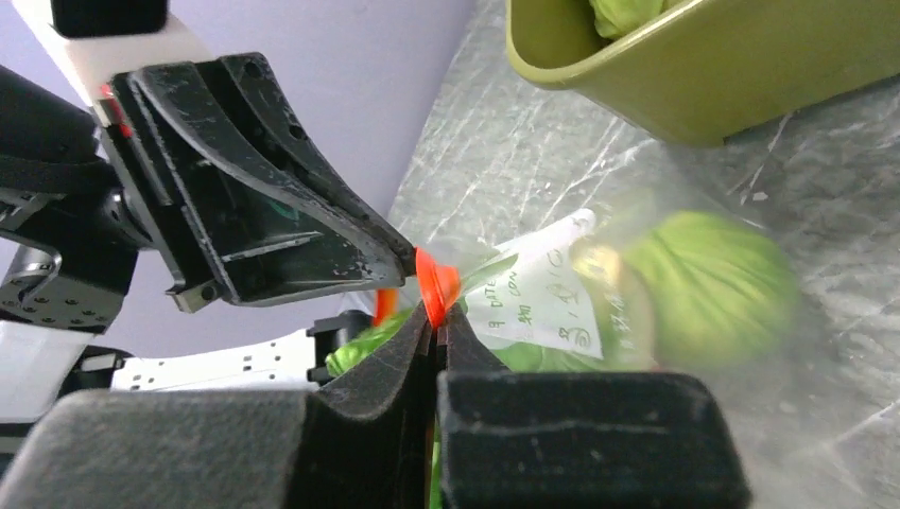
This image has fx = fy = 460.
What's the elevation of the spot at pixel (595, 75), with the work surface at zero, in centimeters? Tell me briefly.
Its height is 16.2cm.
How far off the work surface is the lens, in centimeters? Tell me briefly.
It's 34.7cm up.
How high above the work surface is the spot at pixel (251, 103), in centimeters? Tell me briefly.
It's 31.5cm up.
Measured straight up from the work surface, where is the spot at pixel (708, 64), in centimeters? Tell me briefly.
It's 12.1cm up.
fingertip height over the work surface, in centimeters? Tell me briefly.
I'd estimate 25.8cm.
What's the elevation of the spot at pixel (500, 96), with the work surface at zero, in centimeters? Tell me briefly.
It's 0.0cm up.
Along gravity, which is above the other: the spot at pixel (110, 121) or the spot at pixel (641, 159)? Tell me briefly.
It's the spot at pixel (110, 121).
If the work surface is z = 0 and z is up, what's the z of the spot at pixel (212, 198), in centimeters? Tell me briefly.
Its height is 31.8cm.
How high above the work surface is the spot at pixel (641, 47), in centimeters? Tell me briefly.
Its height is 16.5cm.
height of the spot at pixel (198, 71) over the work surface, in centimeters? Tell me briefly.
It's 33.5cm up.
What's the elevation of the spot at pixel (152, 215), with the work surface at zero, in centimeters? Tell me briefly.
It's 33.5cm up.
